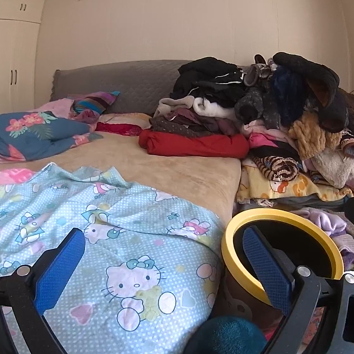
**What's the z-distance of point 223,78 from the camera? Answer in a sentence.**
Seen from the camera, point 223,78 lies at a depth of 99.4 centimeters.

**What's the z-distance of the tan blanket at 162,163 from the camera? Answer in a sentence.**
Seen from the camera, the tan blanket at 162,163 lies at a depth of 78.0 centimeters.

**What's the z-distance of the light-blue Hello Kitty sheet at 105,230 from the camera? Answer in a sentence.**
Seen from the camera, the light-blue Hello Kitty sheet at 105,230 lies at a depth of 35.8 centimeters.

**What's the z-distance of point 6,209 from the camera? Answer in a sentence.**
Seen from the camera, point 6,209 lies at a depth of 31.9 centimeters.

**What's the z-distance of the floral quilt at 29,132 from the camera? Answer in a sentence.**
Seen from the camera, the floral quilt at 29,132 lies at a depth of 71.5 centimeters.

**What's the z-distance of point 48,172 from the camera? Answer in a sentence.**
Seen from the camera, point 48,172 lies at a depth of 51.0 centimeters.

